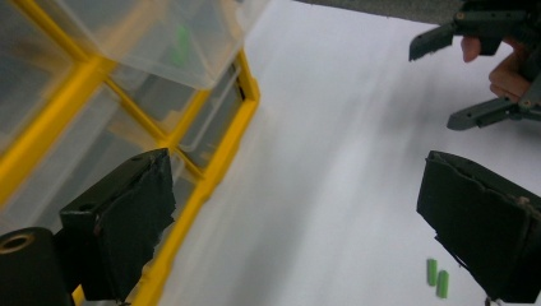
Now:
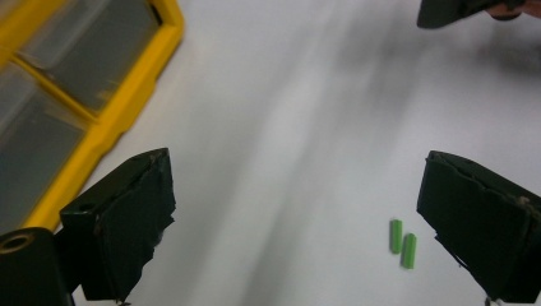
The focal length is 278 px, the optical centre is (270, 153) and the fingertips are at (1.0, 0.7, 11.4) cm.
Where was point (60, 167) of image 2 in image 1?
[180, 212]
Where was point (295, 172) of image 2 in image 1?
[349, 217]
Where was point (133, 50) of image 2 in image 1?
[226, 121]
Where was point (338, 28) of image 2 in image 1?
[381, 98]
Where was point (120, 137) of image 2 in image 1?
[215, 188]
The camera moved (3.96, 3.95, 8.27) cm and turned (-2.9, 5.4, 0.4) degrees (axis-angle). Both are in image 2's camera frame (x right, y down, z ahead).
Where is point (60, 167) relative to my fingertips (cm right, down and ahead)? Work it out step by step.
Same point in image 1: (180, 212)
Lens distortion: small
With the camera's turn undone = (180, 212) rotated by (2.9, -5.4, -0.4) degrees = (151, 200)
Disparity in x = 151 - 60 = 91 px
Pixels from centre = 151 - 270 = -119 px
Depth = (focal length * move right - pixels from centre * move ahead) / disparity = (278 * 3.96 - (-119) * 8.27) / 91 = (1100.88 - (-984.13)) / 91 = 2085.01 / 91 = 22.9 cm
Right of the camera ≈ -17.5 cm
Down from the camera ≈ 1.2 cm
Offset = (right, down, depth) - fingertips = (-17.5, 1.2, 22.9) - (1.0, 0.7, 11.4) = (-18.5, 0.5, 11.5) cm
Would the fingertips close on that exact spot? no
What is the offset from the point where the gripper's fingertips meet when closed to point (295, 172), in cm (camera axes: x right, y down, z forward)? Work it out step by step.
Same point in image 1: (349, 217)
Lens distortion: small
With the camera's turn undone = (349, 217) rotated by (2.9, -5.4, -0.4) degrees = (321, 201)
Disparity in y = 201 - 172 = 29 px
Pixels from centre = 201 - 153 = 48 px
Depth = (focal length * move down - pixels from centre * move ahead) / disparity = (278 * 3.95 - 48 * 8.27) / 29 = (1098.1 - 396.96) / 29 = 701.14 / 29 = 24.2 cm
Right of the camera = (x - centre x) * depth / focal length = (295 - 270) * 24.2 / 278 = 2.2 cm
Down from the camera = (y - centre y) * depth / focal length = (172 - 153) * 24.2 / 278 = 1.7 cm
Offset = (right, down, depth) - fingertips = (2.2, 1.7, 24.2) - (1.0, 0.7, 11.4) = (1.2, 1.0, 12.8) cm
Would the fingertips close on that exact spot? no
